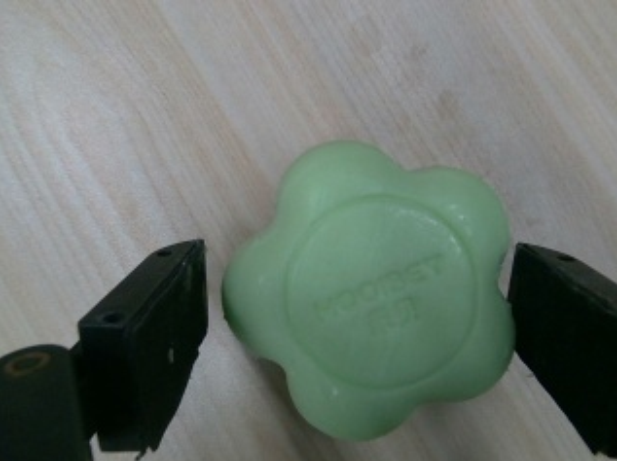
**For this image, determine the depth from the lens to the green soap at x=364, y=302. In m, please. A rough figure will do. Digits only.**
0.08

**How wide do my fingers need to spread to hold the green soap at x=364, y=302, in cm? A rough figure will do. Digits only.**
6

